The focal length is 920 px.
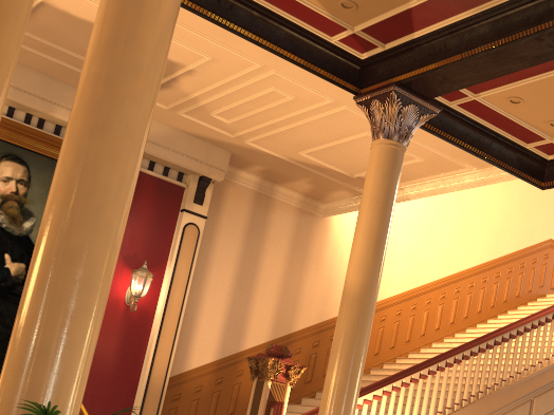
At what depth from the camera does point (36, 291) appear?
13.0 ft

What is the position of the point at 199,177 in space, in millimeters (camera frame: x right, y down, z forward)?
(-1104, -406, 13558)

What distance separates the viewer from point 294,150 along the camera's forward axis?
42.5 ft

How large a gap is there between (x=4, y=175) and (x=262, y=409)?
4882 mm

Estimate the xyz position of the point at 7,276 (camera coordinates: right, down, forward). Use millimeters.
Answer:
(-3361, 892, 11990)

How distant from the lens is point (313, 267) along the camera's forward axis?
14885mm

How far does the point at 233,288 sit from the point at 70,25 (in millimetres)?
4931

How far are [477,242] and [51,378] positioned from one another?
13.9 meters

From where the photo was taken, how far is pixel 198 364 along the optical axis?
13.5m

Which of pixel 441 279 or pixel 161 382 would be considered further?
pixel 441 279

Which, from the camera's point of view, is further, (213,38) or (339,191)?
(339,191)

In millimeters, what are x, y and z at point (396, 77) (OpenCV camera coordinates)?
(1180, -1278, 9220)

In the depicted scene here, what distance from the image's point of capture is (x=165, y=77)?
1146cm

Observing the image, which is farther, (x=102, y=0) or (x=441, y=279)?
(x=441, y=279)

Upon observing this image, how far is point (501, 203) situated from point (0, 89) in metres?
15.3

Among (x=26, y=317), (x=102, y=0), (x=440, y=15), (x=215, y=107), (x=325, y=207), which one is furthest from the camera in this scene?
(x=325, y=207)

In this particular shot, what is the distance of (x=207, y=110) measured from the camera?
12.2m

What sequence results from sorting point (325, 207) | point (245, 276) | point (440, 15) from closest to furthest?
point (440, 15), point (245, 276), point (325, 207)

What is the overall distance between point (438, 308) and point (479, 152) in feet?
20.4

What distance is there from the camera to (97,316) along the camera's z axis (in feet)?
13.3

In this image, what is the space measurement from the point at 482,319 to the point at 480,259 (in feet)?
3.72

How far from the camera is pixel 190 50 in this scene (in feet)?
34.4

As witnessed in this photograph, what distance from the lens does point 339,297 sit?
595 inches
